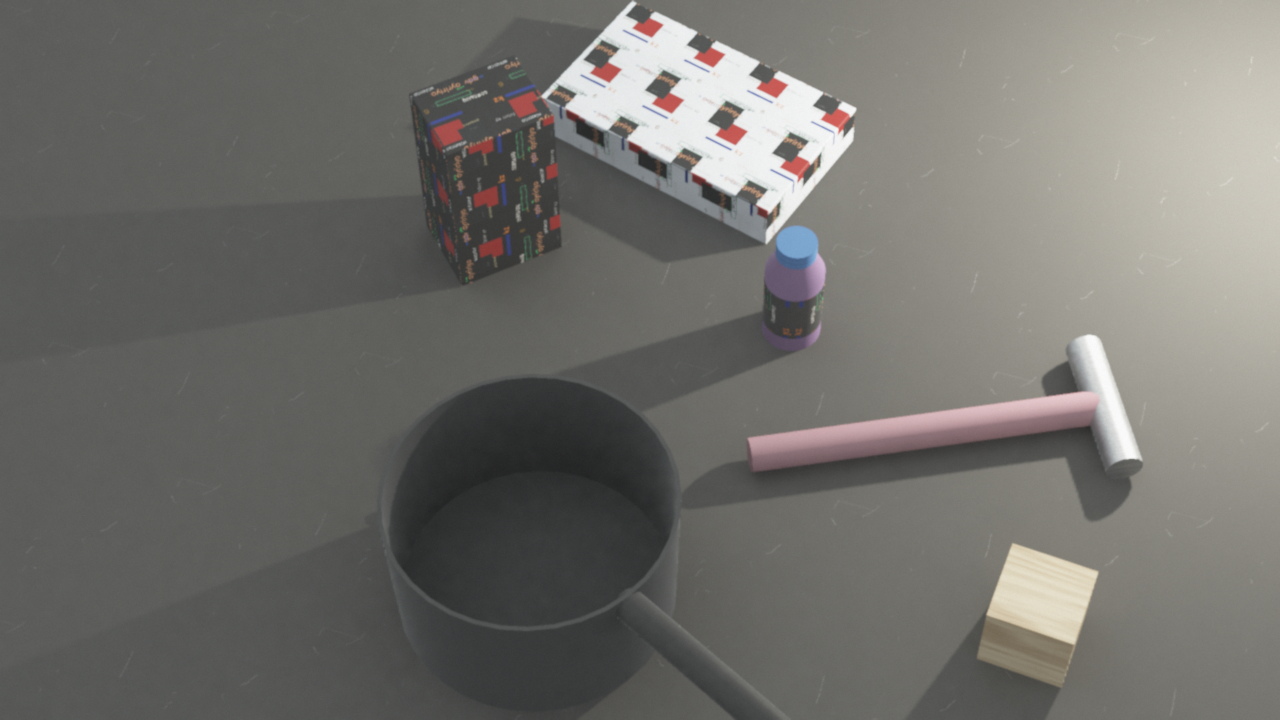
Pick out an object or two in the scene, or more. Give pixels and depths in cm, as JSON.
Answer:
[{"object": "cube", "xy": [1036, 615], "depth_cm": 148.4}, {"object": "box", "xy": [487, 169], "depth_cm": 163.8}]

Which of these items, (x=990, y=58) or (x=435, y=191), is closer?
(x=435, y=191)

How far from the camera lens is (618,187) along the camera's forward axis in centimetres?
178.6

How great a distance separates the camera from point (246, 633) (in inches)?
61.03

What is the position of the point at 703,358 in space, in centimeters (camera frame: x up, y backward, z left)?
(0.1, -168.5, -4.7)

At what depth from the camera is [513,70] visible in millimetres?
1654

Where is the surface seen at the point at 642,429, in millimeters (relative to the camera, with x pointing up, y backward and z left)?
(-47, -1523, -2)

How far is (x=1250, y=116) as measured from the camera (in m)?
1.824

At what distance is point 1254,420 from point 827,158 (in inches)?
15.23

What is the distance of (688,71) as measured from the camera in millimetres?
1805

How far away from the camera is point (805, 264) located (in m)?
1.618

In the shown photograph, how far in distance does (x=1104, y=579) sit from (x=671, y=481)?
31.8 centimetres

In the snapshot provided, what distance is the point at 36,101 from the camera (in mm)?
1847

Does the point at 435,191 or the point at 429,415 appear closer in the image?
the point at 429,415

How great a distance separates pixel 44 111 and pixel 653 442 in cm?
64.6

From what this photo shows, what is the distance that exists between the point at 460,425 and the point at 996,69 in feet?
1.936

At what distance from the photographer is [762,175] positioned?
1.739 metres

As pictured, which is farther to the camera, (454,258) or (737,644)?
(454,258)
